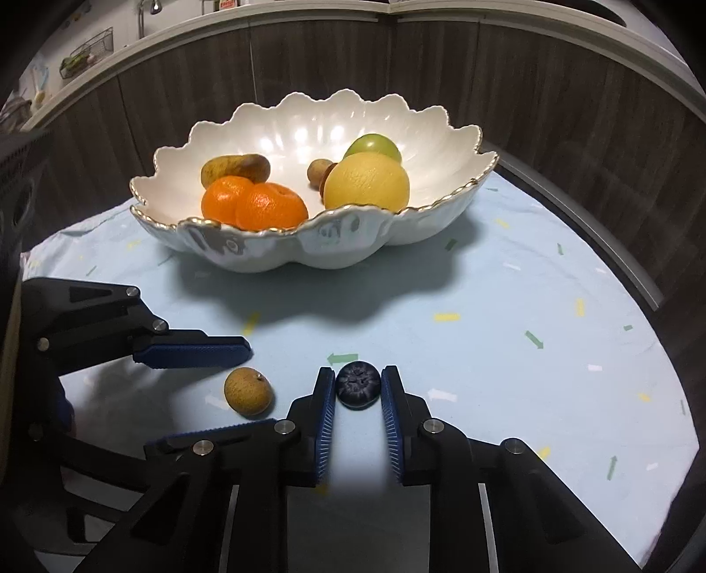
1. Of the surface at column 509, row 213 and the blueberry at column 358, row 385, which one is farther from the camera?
surface at column 509, row 213
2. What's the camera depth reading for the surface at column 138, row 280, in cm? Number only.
16.6
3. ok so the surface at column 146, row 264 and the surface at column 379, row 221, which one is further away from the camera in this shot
surface at column 146, row 264
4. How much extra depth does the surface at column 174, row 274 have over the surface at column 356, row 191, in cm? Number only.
2.5
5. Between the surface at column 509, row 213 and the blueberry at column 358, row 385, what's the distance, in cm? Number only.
21.3
